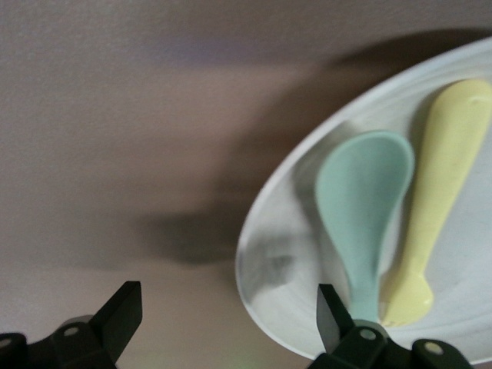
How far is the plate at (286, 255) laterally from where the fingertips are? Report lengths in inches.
Right 1.2 in
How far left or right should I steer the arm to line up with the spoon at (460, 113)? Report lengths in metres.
Right 0.087 m
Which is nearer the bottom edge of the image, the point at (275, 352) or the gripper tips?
The point at (275, 352)
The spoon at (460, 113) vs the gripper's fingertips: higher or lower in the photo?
Higher
